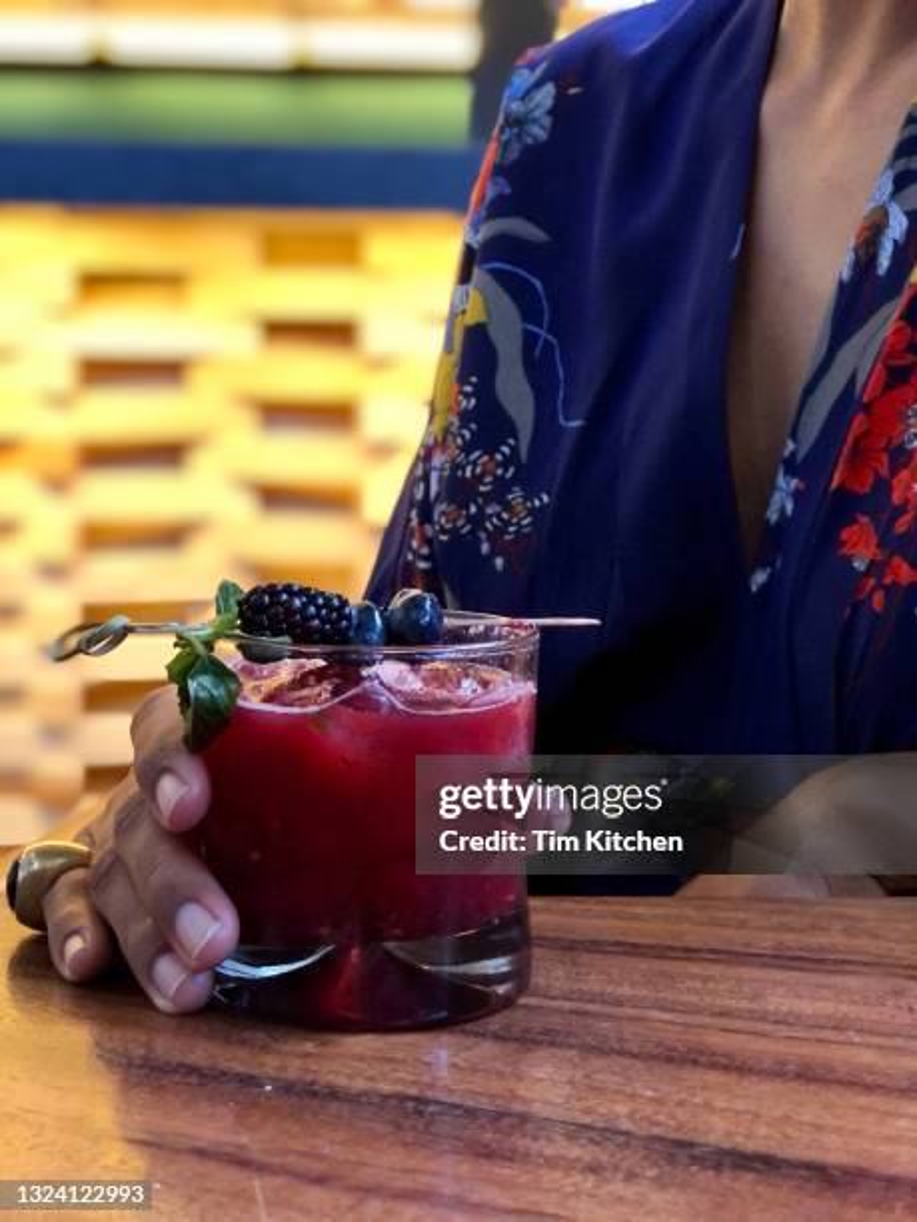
Measured in 3D, the distance from the green mint sprig at pixel (206,671) to the red cocktail drink at pixel (360,831) is 52 mm.
The estimated depth of the red cocktail drink from the camera is 597 mm.
The distance from the camera to the green mint sprig is 596 mm.
